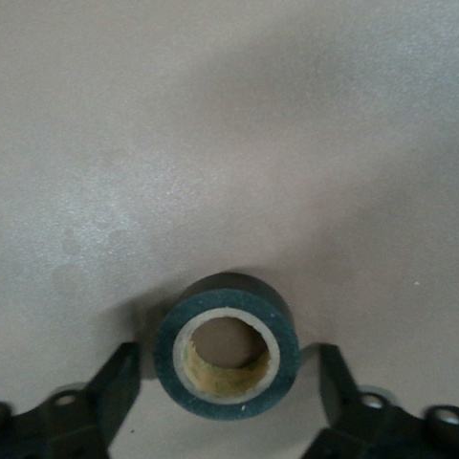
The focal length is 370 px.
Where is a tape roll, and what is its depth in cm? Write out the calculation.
Location: (212, 391)
Endpoints: (204, 279), (244, 417)
Size in pixels = sqrt((244 - 204)**2 + (417 - 279)**2) = 144 px
Physical size ~ 5.2 cm
Depth = focal length * physical size / size in pixels = 370 * 5.2 / 144 = 13.4 cm
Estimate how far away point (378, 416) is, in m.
0.103
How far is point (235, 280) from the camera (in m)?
0.132
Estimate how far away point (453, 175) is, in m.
0.132
